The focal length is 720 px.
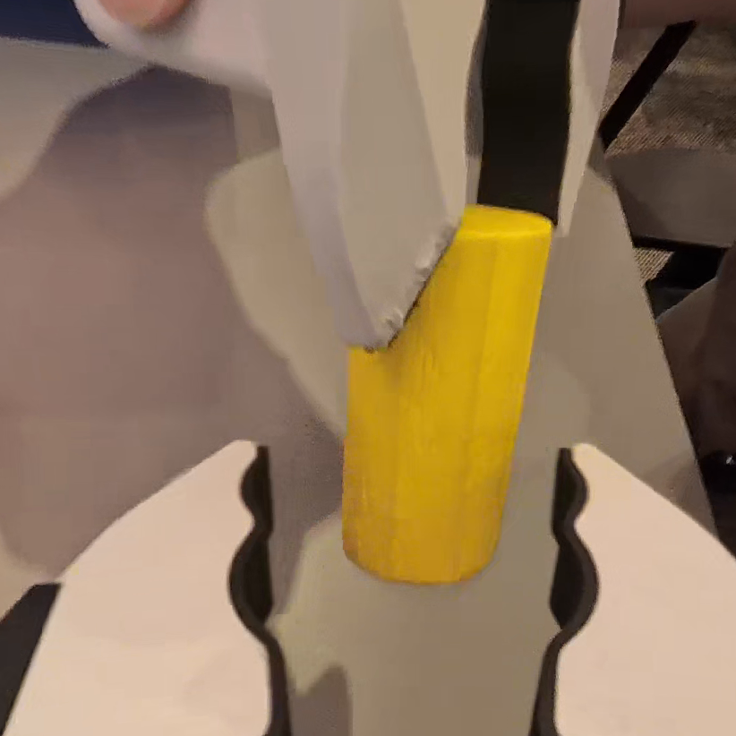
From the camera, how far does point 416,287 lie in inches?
3.91

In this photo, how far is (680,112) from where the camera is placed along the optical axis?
1.602 meters

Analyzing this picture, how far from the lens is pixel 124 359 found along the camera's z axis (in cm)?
27.9

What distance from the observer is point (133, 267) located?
11.71 inches

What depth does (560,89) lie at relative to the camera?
122mm

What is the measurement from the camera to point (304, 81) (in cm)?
8.8
